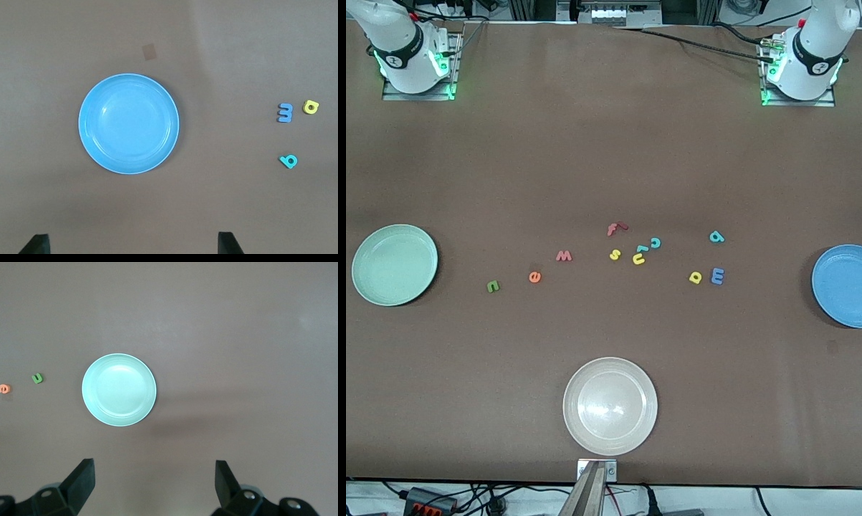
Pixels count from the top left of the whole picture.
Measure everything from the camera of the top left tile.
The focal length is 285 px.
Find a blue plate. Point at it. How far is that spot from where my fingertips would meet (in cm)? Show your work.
Where the fingertips would meet: at (135, 238), depth ~ 16.4 cm
Blue plate: at (129, 123), depth ~ 57.1 cm
Forward = object depth - fingertip depth = 57.1 - 16.4 = 40.7 cm
Right of the fingertips ~ -3.8 cm
Down from the fingertips ~ -7.7 cm
Distance = sqrt(forward**2 + right**2 + down**2) = sqrt(40.7**2 + (-3.8)**2 + (-7.7)**2) = 41.6 cm
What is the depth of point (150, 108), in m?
0.567
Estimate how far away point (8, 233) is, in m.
0.614
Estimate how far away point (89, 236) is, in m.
0.606
